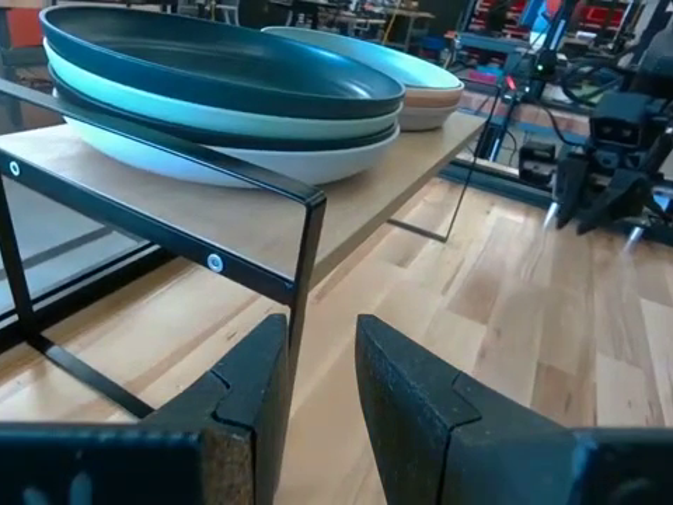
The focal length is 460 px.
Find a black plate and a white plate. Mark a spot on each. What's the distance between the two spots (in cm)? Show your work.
Black plate: at (204, 62), depth ≈ 31.1 cm
White plate: at (153, 105), depth ≈ 17.6 cm
Difference across the image ≈ 7.5 cm
Depth difference = 31.1 - 17.6 = 13.5 cm
Straight-line distance = √(difference across the image² + depth difference²) = √(7.5² + 13.5²) = 15.4 cm
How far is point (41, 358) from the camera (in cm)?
30.4
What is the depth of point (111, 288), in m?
0.377
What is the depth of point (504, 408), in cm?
6.3
